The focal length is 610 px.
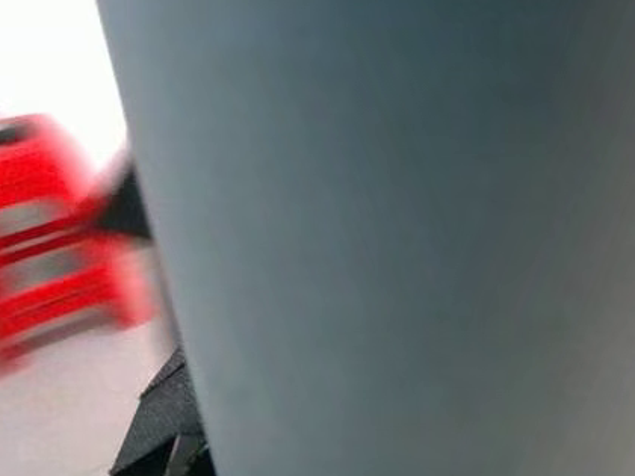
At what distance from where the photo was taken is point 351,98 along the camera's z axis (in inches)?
1.62

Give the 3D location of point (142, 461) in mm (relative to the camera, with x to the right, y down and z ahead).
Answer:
(-18, 24, 68)

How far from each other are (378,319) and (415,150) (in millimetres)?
14

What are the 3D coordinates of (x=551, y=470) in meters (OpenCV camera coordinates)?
(0.021, 0.020, 0.054)

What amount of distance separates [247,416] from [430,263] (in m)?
0.025

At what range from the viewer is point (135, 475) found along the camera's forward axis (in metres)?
0.068

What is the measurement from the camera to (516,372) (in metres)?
0.049

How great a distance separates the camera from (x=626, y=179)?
42 mm

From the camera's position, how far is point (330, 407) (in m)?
0.053

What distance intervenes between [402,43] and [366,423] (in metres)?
0.032

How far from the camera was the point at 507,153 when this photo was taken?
41 mm

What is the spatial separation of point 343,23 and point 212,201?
0.018 metres

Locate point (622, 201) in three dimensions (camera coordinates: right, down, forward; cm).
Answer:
(2.2, -0.3, 4.3)

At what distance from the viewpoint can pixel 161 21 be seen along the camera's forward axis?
44mm

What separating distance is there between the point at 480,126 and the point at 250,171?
0.056ft

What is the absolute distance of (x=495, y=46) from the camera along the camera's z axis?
0.038 m

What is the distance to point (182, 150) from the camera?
48 millimetres
